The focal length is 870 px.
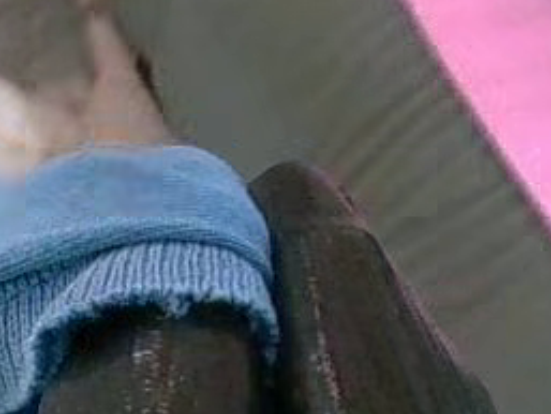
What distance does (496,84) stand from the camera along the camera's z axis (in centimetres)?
62.9

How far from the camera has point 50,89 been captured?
3.257 ft

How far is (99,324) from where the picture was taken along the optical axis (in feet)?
0.215

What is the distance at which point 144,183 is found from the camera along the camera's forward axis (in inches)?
3.06

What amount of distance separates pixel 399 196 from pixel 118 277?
649 millimetres

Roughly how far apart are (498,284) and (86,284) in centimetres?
62.9

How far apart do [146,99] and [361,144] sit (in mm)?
415

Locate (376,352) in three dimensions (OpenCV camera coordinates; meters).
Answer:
(0.007, 0.011, 0.065)

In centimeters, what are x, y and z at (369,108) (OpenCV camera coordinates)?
(7.2, -7.7, 69.2)

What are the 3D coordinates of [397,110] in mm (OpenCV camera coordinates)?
(90, -72, 668)

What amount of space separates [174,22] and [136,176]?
85.7 cm

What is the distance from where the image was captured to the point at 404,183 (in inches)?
27.48

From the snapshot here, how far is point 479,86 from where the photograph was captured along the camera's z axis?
626mm

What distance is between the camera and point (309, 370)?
2.52 inches

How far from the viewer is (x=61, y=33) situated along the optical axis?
1048 mm

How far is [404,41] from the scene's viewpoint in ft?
2.106

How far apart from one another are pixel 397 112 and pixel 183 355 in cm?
62.0
